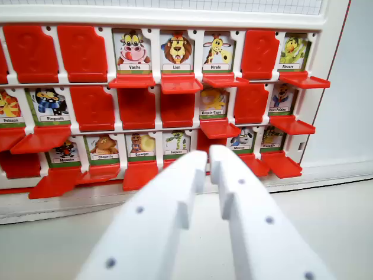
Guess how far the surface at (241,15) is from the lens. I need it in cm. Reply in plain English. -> 14.1 centimetres, roughly.
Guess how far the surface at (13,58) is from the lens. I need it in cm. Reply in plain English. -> 12.9 centimetres, roughly.
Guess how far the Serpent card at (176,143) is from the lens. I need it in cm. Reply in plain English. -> 18.9 centimetres, roughly.
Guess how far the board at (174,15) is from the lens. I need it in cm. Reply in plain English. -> 13.4 centimetres, roughly.
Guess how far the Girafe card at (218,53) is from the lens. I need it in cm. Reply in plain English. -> 15.7 centimetres, roughly.
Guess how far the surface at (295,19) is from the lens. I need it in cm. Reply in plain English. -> 14.8 centimetres, roughly.
